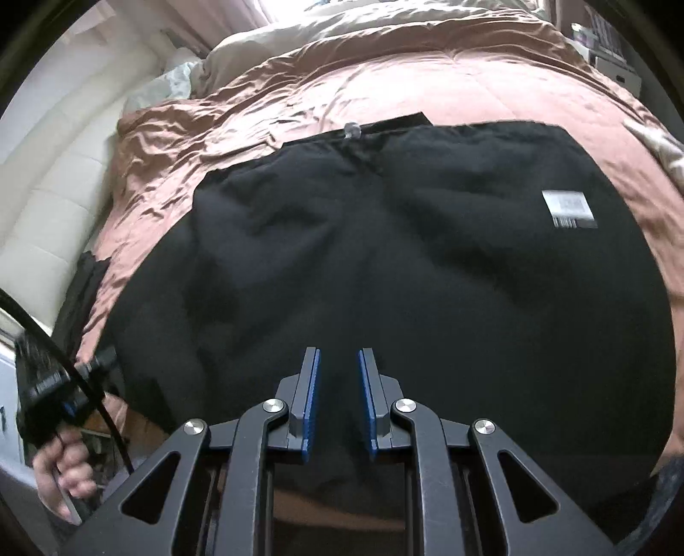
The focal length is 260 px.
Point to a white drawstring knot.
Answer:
(351,128)

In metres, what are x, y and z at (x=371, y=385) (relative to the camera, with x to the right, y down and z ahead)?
(0.011, 0.033, 0.086)

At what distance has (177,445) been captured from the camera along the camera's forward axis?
0.05 metres

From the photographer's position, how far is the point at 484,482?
0.04 m

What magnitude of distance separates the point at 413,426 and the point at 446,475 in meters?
0.02

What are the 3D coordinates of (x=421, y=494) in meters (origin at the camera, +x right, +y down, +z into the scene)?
(0.018, 0.044, 0.043)

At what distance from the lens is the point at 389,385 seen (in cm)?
8.6

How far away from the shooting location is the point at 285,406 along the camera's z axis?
73mm

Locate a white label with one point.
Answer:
(568, 207)

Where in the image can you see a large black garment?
[405,265]

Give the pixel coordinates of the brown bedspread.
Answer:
[384,86]

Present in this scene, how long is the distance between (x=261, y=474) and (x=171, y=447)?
28 mm

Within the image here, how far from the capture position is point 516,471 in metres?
0.05

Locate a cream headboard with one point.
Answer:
(51, 192)

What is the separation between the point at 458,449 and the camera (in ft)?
0.20

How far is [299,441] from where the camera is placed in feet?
0.21

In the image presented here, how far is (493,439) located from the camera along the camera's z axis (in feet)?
0.18
